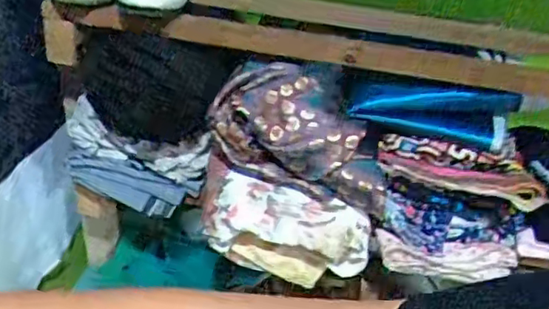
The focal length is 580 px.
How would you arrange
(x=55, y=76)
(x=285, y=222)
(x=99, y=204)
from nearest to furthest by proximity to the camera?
(x=285, y=222)
(x=55, y=76)
(x=99, y=204)

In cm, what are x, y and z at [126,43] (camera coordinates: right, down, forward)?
(-18.5, -13.9, 72.7)

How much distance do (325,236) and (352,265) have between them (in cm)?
5.2

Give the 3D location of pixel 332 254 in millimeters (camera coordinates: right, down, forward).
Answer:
(71, 122, 708)

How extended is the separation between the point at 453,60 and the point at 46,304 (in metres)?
0.53

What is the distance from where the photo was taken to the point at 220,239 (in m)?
0.71

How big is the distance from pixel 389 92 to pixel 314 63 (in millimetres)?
97

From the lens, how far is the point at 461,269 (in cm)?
74.4

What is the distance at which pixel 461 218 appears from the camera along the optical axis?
0.73 meters

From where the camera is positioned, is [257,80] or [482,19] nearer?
[257,80]

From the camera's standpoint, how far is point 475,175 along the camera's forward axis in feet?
2.35

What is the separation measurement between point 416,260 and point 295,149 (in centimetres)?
22.0

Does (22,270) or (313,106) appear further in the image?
(22,270)

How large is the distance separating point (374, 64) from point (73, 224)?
2.049 ft

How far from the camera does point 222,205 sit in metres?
0.70

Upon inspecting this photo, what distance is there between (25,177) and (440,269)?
25.83 inches

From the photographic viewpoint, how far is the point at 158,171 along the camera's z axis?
31.09 inches

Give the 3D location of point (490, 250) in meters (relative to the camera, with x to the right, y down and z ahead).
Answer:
(0.272, 0.122, 0.737)

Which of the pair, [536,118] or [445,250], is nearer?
[445,250]

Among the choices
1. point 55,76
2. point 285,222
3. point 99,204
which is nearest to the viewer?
point 285,222

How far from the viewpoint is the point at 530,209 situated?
2.324 feet

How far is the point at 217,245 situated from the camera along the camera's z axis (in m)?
0.72

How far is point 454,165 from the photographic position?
715 mm
